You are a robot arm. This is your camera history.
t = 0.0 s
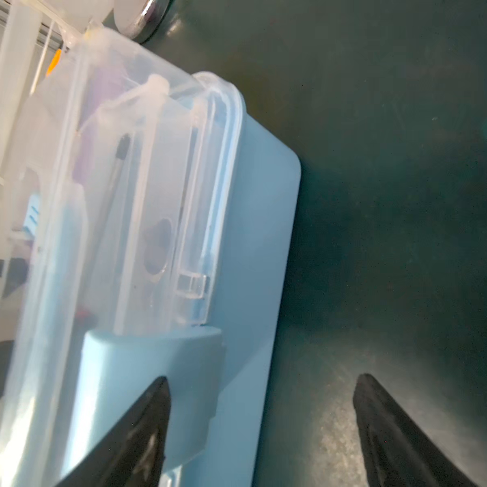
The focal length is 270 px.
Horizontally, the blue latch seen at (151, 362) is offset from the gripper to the left.
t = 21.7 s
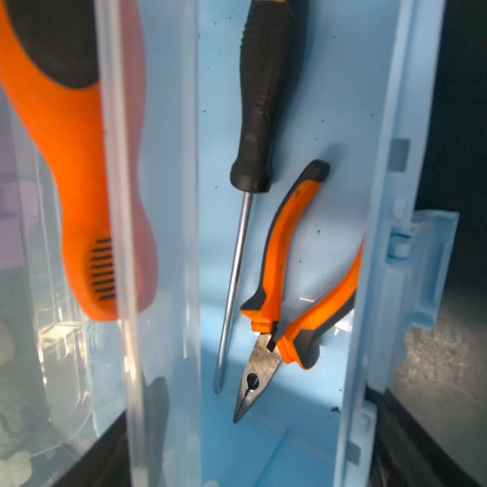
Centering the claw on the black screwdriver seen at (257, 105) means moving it 0 cm right and 8 cm up.
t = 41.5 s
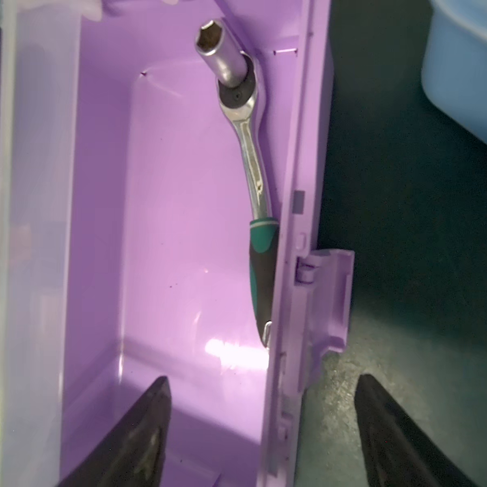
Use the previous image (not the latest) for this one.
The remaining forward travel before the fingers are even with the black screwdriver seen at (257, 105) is 9 cm.
